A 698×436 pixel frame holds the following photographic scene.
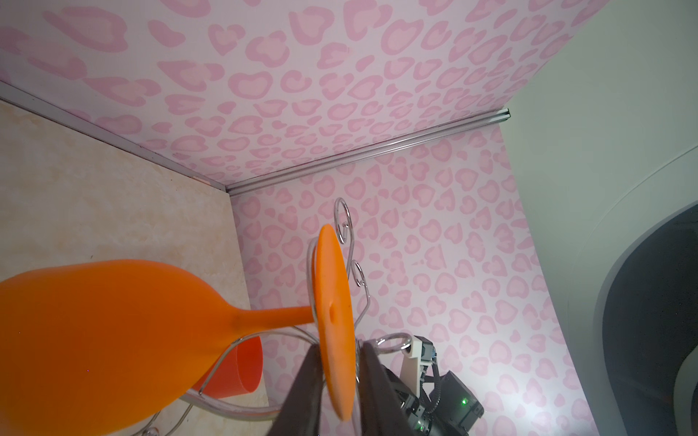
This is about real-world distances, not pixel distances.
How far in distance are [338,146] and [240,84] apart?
383mm

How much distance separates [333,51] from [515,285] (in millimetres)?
842

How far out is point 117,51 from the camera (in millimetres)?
298

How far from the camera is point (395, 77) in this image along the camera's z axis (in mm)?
516

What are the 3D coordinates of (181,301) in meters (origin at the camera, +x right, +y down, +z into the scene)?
(-0.076, 0.038, 0.117)

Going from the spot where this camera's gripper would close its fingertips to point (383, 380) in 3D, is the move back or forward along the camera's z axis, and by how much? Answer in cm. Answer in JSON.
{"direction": "back", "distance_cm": 2.2}

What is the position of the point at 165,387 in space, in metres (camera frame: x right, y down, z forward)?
(-0.078, 0.071, 0.110)

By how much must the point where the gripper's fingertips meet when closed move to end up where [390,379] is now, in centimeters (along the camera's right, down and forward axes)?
(8.7, 20.4, 31.7)

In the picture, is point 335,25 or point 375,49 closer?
point 335,25

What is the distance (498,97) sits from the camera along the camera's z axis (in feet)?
2.413

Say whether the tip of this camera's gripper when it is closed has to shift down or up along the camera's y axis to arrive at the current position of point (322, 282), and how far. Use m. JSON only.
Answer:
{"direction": "up", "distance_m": 0.029}

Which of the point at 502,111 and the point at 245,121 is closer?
the point at 245,121

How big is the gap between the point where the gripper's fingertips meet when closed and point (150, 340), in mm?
83

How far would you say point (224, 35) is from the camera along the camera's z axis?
32.1 cm

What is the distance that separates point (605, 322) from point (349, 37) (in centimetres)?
270.1

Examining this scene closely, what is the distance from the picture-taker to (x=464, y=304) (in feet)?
2.602

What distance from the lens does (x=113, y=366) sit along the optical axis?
0.102 metres

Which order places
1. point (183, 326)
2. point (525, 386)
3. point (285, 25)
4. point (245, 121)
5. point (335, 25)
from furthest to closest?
point (525, 386), point (245, 121), point (335, 25), point (285, 25), point (183, 326)

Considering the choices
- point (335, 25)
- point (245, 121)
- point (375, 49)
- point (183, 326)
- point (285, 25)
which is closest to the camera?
point (183, 326)

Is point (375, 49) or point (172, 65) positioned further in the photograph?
point (375, 49)

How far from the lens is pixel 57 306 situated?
4.18 inches

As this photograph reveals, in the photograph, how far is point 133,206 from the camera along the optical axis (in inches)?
16.18

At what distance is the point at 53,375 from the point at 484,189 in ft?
3.124

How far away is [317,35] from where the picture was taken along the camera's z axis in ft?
1.193

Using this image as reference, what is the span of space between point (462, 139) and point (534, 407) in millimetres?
822

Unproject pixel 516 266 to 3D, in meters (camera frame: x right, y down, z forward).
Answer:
(0.582, 0.148, 0.800)

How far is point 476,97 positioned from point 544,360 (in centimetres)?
79.2
